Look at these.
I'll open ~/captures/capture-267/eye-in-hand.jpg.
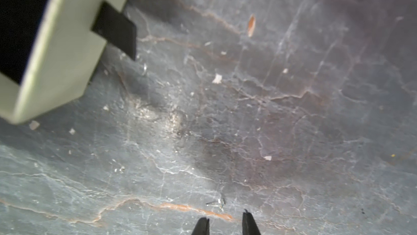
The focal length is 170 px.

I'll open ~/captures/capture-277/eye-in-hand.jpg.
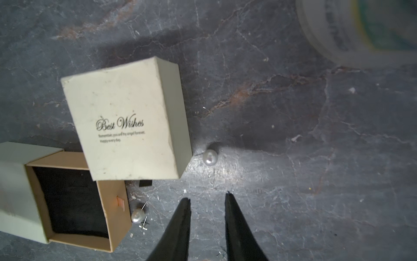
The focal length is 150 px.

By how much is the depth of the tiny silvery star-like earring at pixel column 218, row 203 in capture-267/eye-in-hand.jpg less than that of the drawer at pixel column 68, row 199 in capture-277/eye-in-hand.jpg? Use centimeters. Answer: 4.0 cm.
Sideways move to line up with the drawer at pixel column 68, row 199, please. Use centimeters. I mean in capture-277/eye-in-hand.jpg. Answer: Left by 15.1 cm.
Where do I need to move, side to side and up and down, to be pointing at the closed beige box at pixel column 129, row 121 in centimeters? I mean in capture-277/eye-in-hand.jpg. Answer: Left by 5.5 cm, up by 4.4 cm.
